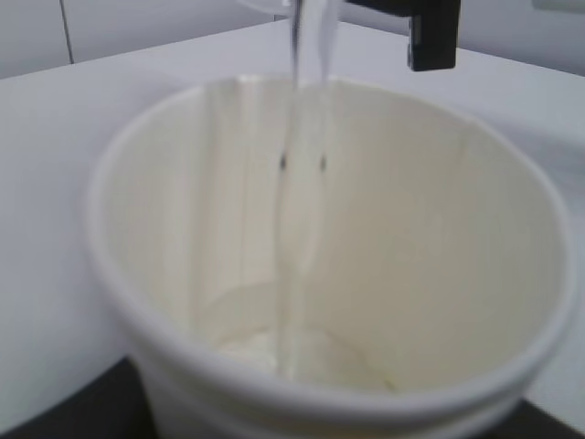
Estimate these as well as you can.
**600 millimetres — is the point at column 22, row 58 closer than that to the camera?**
yes

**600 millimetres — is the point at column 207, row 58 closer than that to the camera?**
yes

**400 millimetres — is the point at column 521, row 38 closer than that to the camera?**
no

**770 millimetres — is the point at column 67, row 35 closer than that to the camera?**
yes

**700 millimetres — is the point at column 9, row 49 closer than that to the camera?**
yes

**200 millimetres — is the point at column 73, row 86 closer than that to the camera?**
no

